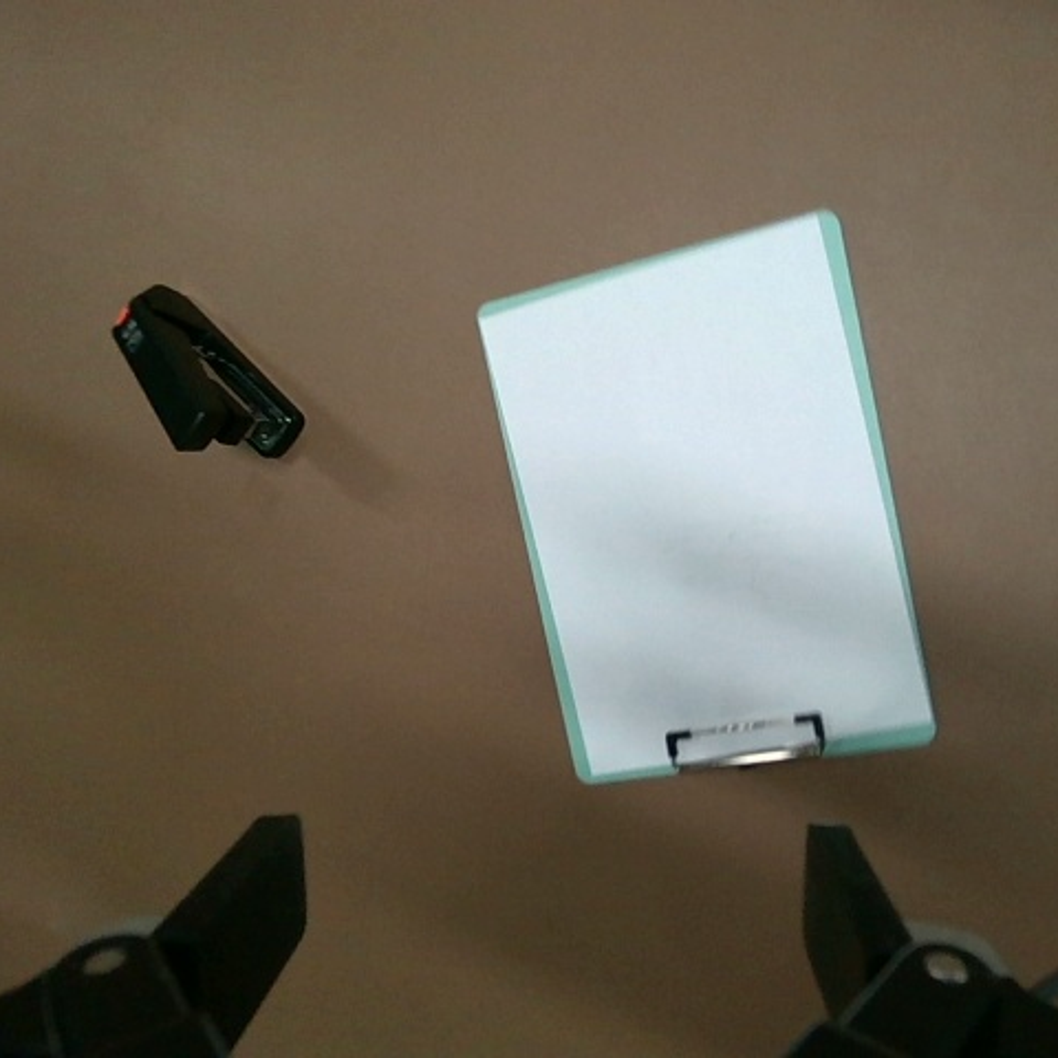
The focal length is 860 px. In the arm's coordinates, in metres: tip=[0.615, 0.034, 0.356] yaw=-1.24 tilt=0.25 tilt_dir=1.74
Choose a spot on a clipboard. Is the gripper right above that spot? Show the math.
Clipboard: pixel (688, 413)
Going straight down, the gripper lands at: (743, 587)
Gap right in the picture ≈ -0.031 m
Gap up in the picture ≈ 0.103 m
Picture right, in the arm's axes = (cos(yaw), sin(yaw)) = (cos(-1.24), sin(-1.24)) = (0.325, -0.946)
Picture up, in the arm's axes = (-sin(yaw), cos(yaw)) = (0.946, 0.325)
Move = gap right × picture right + gap up × picture up = -0.031 × (0.325, -0.946) + 0.103 × (0.946, 0.325) = (0.087, 0.063) m
New position = tip + move = (0.615, 0.034) + (0.087, 0.063) = (0.702, 0.097) m
Distance to move = √(0.087² + 0.063²) = 0.107 m
Lined up (within 0.02 m)? 0.107 ≥ 0.02, so no
